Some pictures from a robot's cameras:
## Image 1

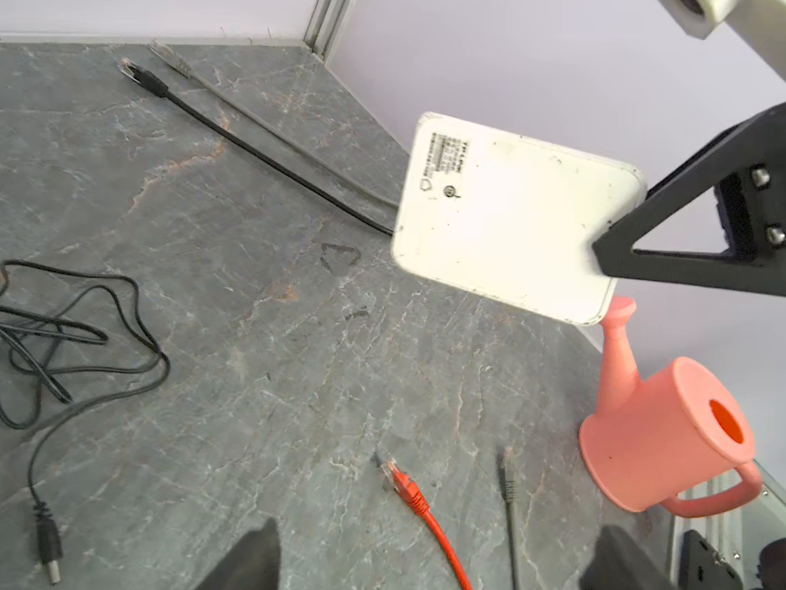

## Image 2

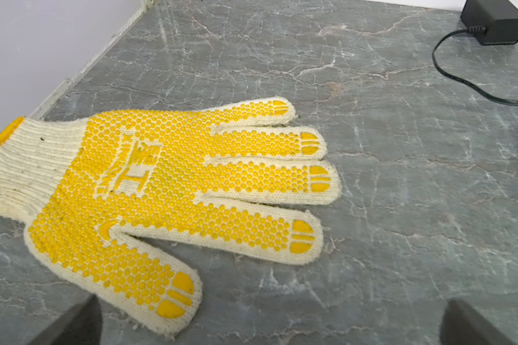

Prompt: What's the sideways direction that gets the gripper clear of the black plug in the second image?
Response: left

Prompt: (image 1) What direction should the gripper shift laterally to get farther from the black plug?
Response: right

